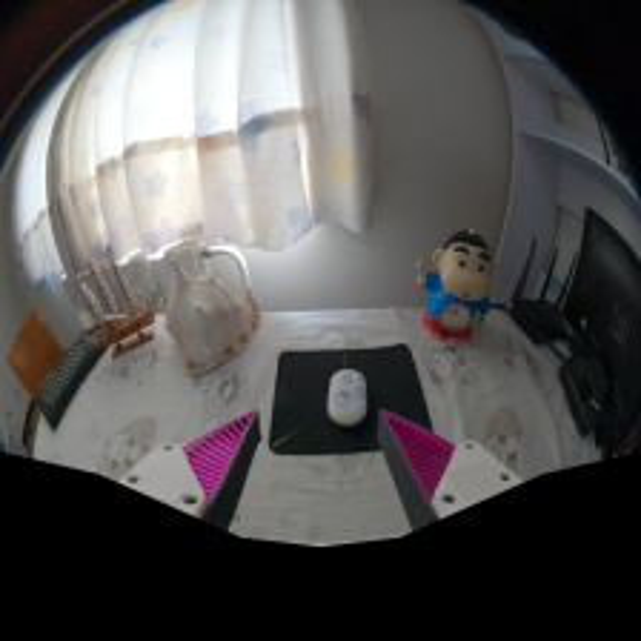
Which is further into the scene, pixel 170,150 or pixel 253,439?
=> Pixel 170,150
Figure out the depth difference between pixel 519,422 and the closer pixel 447,485
In cm, please.
=> About 24.7 centimeters
Pixel 519,422 and pixel 178,210: distance (cm)?
=> About 98.5 centimeters
Where along the depth axis is pixel 178,407, counting from the camera (cm)?
=> About 36.7 centimeters
What distance is pixel 390,424 from the camera at (cm)?
=> About 12.9 centimeters
Let me know the depth of pixel 178,210. In cm, please.
=> About 60.7 centimeters
